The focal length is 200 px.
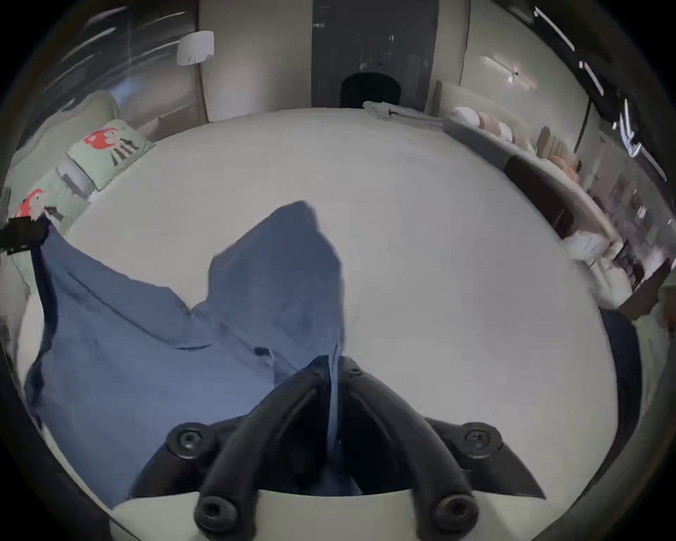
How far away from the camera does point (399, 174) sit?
28.2 centimetres

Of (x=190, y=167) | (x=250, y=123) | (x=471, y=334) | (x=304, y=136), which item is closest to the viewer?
(x=471, y=334)

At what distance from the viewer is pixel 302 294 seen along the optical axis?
0.13m

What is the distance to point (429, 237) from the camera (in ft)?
0.64

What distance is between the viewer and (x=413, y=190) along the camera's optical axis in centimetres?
25.5

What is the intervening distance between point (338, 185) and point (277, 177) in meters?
0.09

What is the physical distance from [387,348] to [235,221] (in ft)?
0.63

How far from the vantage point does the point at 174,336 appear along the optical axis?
109 millimetres

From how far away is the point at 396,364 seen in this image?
0.386ft

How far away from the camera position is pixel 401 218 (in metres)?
0.21

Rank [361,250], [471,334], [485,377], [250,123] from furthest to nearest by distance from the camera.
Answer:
[250,123] → [361,250] → [471,334] → [485,377]

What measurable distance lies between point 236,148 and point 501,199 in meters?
0.57

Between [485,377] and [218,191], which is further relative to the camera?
[218,191]

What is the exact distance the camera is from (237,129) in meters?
0.53

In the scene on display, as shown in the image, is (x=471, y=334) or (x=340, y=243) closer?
(x=471, y=334)

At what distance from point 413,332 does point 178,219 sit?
0.29 m

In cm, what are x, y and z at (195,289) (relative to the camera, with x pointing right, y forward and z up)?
(-12.0, 14.0, -1.5)

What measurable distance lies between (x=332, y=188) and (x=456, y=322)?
0.20m

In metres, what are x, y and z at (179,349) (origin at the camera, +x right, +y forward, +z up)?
(-0.113, 0.106, -0.055)

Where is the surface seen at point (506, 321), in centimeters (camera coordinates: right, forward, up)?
(15.3, 13.7, -4.6)

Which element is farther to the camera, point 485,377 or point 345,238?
point 345,238

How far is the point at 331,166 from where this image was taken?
0.28 m

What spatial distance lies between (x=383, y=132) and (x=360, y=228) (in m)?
0.45
